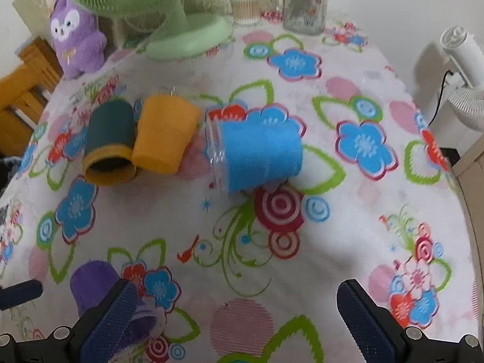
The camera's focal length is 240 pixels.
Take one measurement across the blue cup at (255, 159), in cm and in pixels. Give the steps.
Real span: about 5.8 cm
Edges: (255, 123), (255, 188)
Span in the image = 188 - 123 = 65 px
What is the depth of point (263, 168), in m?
0.20
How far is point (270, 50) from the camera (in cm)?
33.0
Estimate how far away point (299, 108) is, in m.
0.28
